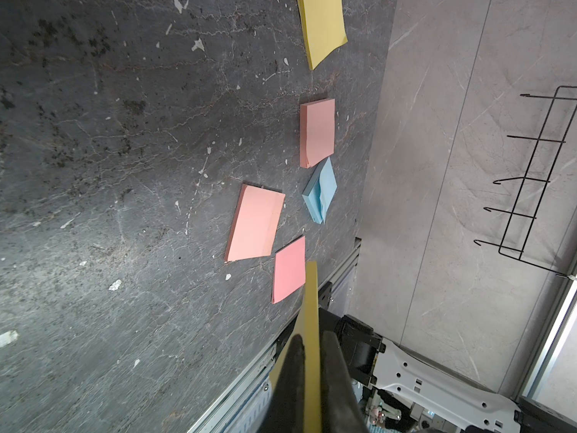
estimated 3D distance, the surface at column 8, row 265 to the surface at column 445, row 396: 47 cm.
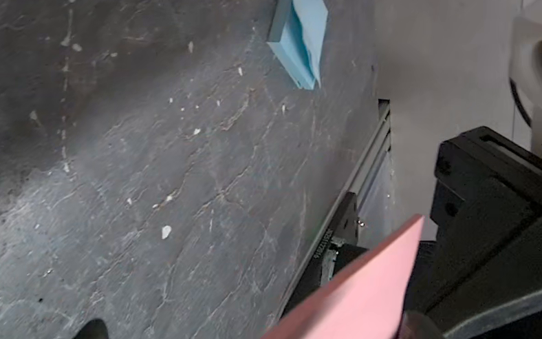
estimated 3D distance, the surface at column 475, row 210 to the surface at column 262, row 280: 24 cm.
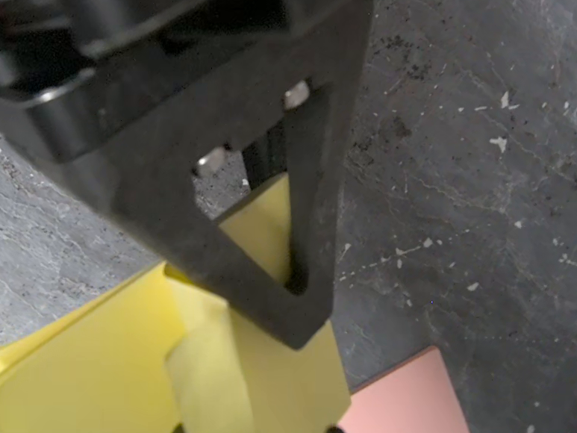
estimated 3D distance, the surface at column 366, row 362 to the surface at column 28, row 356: 22 cm.
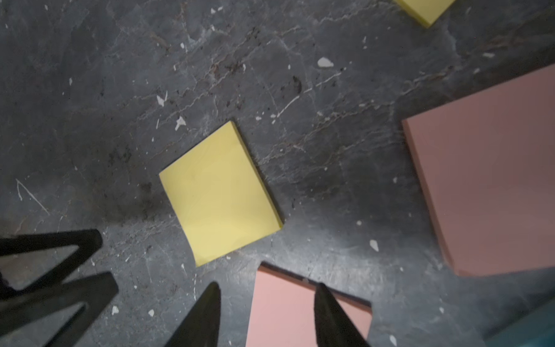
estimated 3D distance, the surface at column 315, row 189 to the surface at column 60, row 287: 16 cm.
